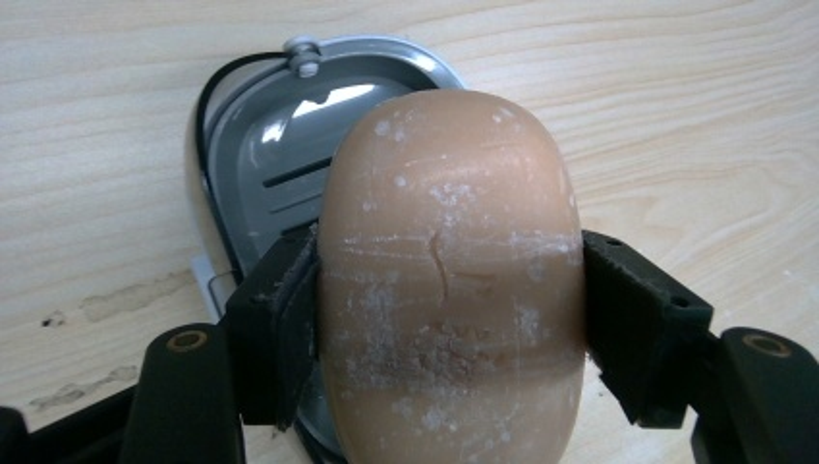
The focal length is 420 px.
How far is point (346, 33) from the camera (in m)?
0.17
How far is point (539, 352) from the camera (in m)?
0.08
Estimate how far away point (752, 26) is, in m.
0.25
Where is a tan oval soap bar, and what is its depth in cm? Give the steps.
Location: (452, 348)
Opposite edges: (321, 277), (582, 277)
Apparent size = 582 - 321 = 261 px
Physical size ≈ 5.3 cm
Distance from the camera = focal length × physical size / apparent size = 420 × 5.3 / 261 = 8.5 cm
